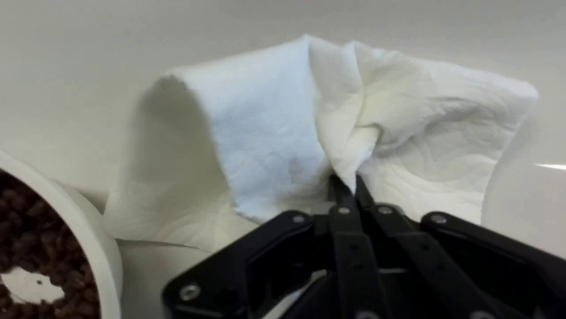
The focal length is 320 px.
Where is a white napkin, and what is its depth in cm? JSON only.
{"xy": [276, 115], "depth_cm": 14.8}
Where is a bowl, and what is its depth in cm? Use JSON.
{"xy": [65, 207], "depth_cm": 12.9}
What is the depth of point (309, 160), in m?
0.156
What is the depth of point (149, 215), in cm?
17.2
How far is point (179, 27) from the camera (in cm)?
17.3
